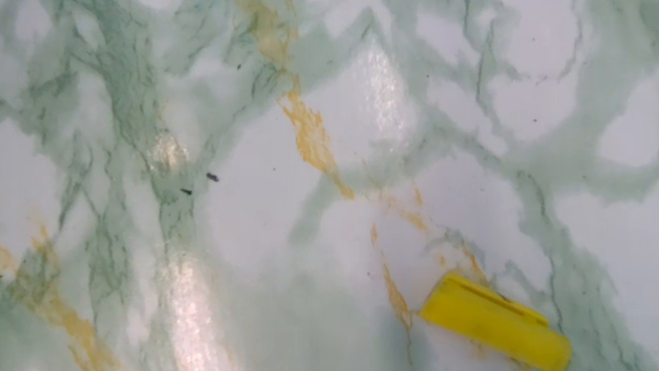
How far should the jaws open to grab the yellow cap? Measure in cm. Answer in a sentence.
Answer:
A grasp on the yellow cap requires a jaw opening of about 1.4cm.
how big is the yellow cap lengthwise
Measure in cm. Answer in a sentence.
Answer:
At full length, the yellow cap measures close to 4.1cm.
The table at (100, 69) — depth? Measure in cm. Answer in a sentence.
Answer:
Looking through the camera, the table is about 15.6cm away.
